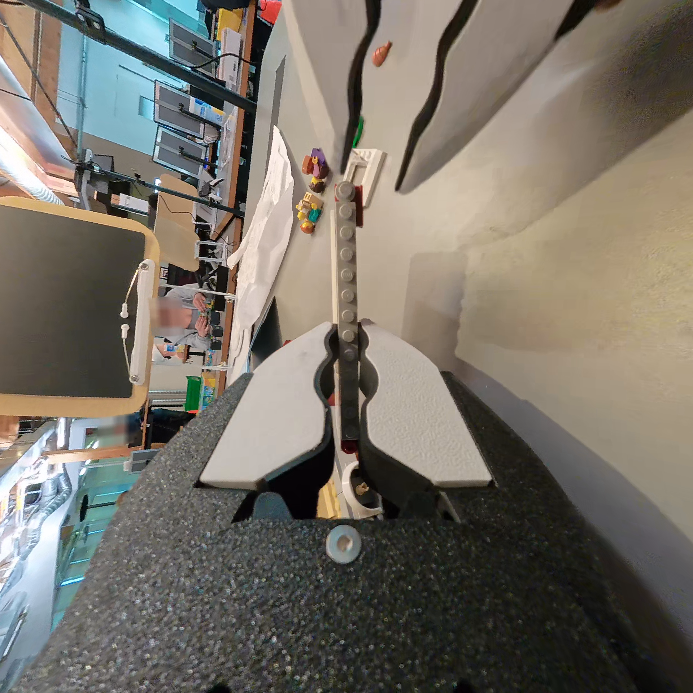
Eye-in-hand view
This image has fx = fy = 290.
What depth would a depth sensor at the camera report for pixel (554, 493)? (Unit: cm) Just the number. Answer: 6.1
How far away does pixel (291, 327) sit from the point where this was shot? (Unit: cm) Just the number. Answer: 33.5
pixel (690, 351) vs pixel (532, 437), which is further away Answer: pixel (532, 437)
Pixel (277, 150) is how far from the camera? (Unit: cm) Just the number. Answer: 43.2
how far pixel (690, 351) from pixel (291, 327)
(Unit: cm) Just the number. Answer: 30.1
Estimate the distance from the camera to pixel (402, 676). (Unit: cm) Just the number. Answer: 3.7
depth of pixel (457, 692)
(Unit: cm) Just the number. Answer: 4.1
